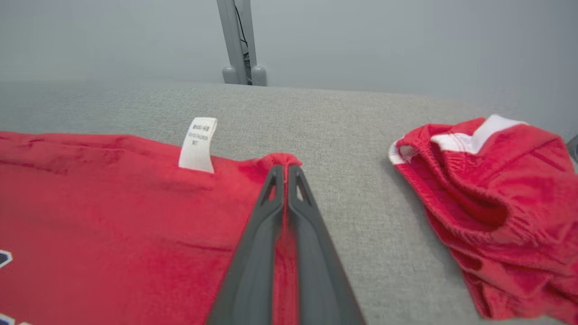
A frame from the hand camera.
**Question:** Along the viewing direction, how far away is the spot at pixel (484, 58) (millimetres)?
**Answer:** About 501 millimetres.

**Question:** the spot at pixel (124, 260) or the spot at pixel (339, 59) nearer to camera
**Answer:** the spot at pixel (124, 260)

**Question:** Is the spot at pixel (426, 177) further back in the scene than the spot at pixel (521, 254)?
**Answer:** Yes

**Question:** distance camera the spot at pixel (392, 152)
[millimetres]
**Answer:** Maybe 190 millimetres.

